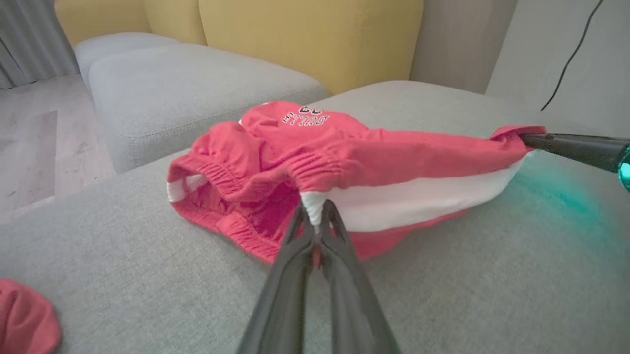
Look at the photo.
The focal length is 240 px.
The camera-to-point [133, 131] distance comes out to 0.47 m.
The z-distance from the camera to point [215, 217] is 0.20 m.
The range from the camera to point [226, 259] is 0.18 m.
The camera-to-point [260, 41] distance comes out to 0.93 m.
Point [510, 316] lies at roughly 0.16 m from the camera.
